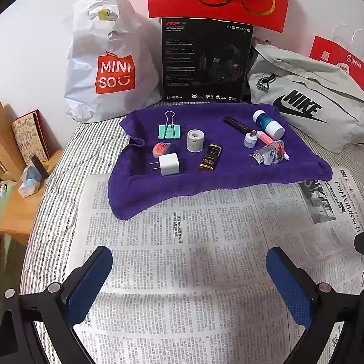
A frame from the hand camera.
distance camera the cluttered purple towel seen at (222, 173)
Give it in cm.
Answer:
roughly 25.5 cm
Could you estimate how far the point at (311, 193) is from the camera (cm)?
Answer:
roughly 27.2 cm
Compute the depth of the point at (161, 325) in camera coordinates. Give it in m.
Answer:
roughly 0.153 m
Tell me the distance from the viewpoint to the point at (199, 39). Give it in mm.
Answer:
roughly 330 mm
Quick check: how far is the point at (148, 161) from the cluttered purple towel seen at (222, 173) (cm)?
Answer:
roughly 13.3 cm
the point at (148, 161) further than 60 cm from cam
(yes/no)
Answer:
no
